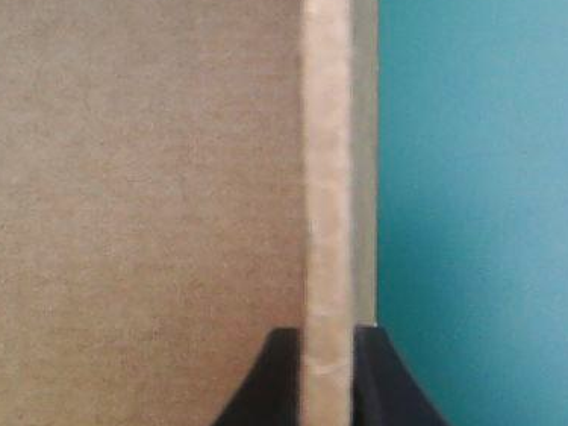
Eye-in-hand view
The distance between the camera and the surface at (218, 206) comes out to 17.5 cm.
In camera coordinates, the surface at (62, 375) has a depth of 18.5 cm.
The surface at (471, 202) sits 34.4 cm from the camera.
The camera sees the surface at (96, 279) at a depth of 18.1 cm.
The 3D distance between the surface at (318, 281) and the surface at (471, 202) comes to 27.6 cm.
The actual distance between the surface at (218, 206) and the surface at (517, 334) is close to 19.9 cm.
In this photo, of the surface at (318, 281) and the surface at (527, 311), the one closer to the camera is the surface at (318, 281).
